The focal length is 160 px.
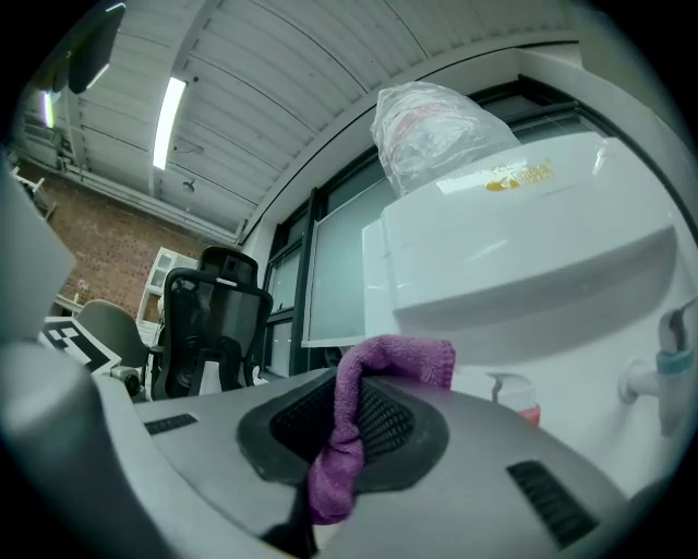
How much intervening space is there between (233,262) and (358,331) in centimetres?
75.6

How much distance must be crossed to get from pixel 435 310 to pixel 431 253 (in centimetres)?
3.8

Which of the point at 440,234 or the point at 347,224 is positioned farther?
the point at 347,224

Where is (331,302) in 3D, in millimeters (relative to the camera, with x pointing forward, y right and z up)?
(1196, -139, -133)

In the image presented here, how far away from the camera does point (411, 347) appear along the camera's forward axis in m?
0.087

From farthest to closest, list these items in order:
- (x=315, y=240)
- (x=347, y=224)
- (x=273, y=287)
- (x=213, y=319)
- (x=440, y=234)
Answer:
1. (x=273, y=287)
2. (x=315, y=240)
3. (x=347, y=224)
4. (x=213, y=319)
5. (x=440, y=234)

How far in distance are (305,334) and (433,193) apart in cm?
129.7

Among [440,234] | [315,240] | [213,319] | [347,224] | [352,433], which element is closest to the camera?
[352,433]

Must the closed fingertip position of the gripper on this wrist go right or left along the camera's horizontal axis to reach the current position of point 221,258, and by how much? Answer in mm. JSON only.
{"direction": "left", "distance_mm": 575}

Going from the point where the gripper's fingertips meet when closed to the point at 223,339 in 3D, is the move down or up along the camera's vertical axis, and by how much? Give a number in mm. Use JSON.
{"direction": "down", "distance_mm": 201}

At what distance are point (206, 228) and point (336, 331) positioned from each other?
2.835m

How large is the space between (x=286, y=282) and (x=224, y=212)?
2000mm

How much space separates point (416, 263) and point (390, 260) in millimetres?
22

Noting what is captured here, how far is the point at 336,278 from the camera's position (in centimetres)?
123.1

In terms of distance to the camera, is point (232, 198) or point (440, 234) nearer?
point (440, 234)

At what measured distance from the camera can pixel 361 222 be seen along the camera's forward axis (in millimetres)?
1223

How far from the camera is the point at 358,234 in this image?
1.210 meters

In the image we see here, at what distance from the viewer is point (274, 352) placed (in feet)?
5.534

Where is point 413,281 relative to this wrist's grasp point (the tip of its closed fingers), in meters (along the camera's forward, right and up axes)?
(0.002, 0.050, 0.056)

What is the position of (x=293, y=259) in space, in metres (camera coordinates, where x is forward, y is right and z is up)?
(1.775, -0.625, 0.285)

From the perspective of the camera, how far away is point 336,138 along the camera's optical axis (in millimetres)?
1327

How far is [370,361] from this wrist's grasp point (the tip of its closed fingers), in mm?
28

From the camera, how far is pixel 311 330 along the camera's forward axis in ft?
4.122

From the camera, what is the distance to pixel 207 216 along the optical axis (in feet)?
7.549

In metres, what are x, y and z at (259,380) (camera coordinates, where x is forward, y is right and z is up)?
(1.478, -0.963, -1.012)

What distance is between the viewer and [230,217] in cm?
244.5
